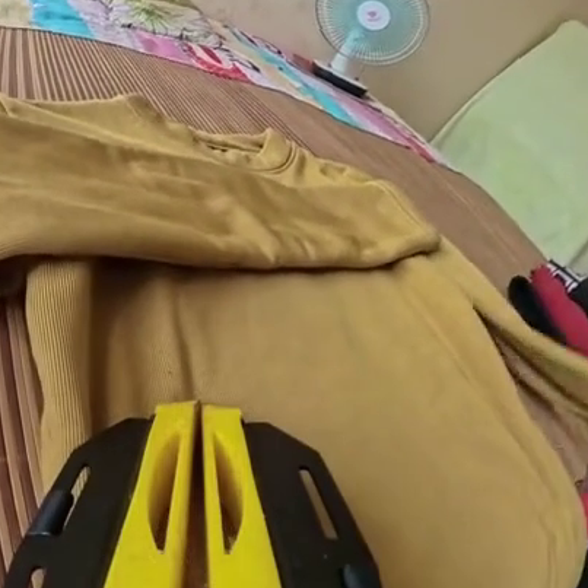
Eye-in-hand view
In this picture, how far from the camera is the point at x=286, y=110?
(a) 310.1 cm
(b) 85.6 cm
(c) 45.0 cm
(d) 162.9 cm

(b)

I'd like the distance from the camera to the point at x=210, y=114.
(a) 27.8 cm
(b) 60.3 cm

(b)

What's the z-distance of the point at x=407, y=245 from the camera?
(a) 75.5 cm
(b) 119.0 cm
(c) 47.8 cm

(c)

How far away does the point at x=203, y=291 sit from the point where this was shot?
(a) 8.5 cm
(b) 27.3 cm
(c) 15.2 cm

(b)

How far off is the point at x=397, y=534 from whoever took this picture?
(a) 14.2 cm
(b) 9.2 cm
(c) 22.0 cm
(d) 34.1 cm

(c)

